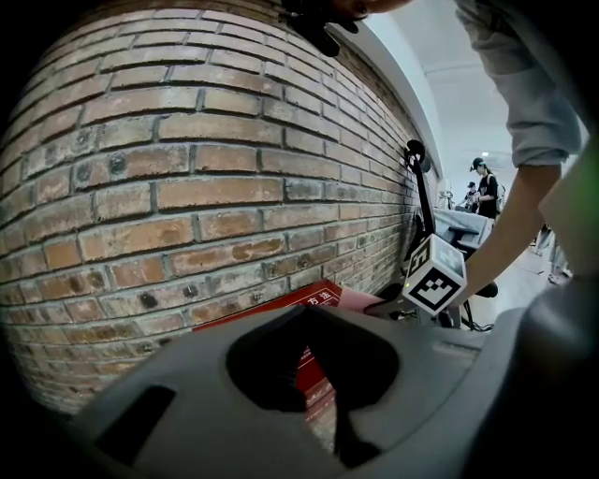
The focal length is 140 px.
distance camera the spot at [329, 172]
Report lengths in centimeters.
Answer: 36.1cm
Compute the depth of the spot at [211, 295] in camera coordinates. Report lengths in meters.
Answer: 0.245m
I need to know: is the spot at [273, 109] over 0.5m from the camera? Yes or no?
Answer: No
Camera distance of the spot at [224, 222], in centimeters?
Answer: 23.6cm
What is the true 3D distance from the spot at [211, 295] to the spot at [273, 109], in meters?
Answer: 0.406m
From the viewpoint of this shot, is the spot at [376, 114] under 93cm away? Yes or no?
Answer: Yes
